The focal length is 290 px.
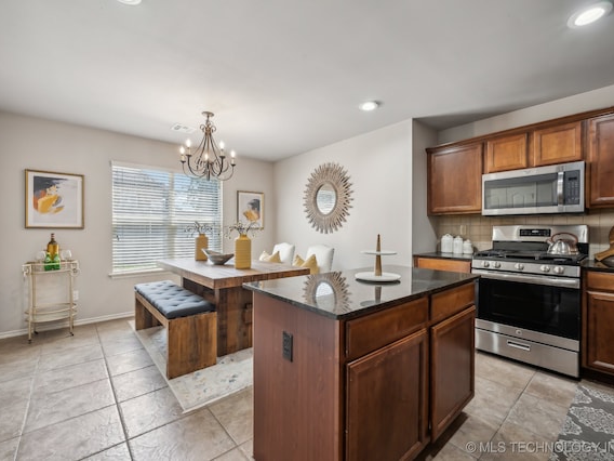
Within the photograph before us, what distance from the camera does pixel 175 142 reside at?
4418 millimetres

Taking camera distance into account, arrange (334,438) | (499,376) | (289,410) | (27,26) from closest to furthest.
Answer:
(334,438), (289,410), (27,26), (499,376)

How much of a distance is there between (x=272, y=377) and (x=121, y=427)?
3.81 ft

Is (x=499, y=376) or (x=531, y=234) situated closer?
(x=499, y=376)

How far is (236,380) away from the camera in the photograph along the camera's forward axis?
2.37 meters

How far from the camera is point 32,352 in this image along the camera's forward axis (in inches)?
116

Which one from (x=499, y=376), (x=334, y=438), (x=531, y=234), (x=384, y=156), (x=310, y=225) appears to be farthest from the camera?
(x=310, y=225)

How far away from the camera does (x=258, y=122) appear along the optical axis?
11.9ft

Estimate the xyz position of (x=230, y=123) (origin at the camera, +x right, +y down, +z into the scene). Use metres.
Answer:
(-0.93, -1.31, 3.66)

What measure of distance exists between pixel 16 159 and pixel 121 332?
2281 mm

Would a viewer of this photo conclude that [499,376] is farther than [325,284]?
Yes

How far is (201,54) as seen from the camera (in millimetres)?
2207

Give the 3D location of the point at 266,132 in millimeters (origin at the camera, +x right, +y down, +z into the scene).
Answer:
(-538, -1319, 3991)

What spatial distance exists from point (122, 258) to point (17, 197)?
126 cm

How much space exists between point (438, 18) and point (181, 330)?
9.43ft

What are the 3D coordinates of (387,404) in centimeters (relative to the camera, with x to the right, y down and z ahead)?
(35, 75, 127)

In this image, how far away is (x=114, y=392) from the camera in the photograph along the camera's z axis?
87.5 inches

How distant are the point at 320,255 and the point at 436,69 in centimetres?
252

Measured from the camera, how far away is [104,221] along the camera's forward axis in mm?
3952

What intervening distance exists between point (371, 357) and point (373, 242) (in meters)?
2.77

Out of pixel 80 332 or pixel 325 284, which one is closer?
pixel 325 284

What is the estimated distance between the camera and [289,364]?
132 centimetres

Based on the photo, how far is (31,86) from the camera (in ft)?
8.98
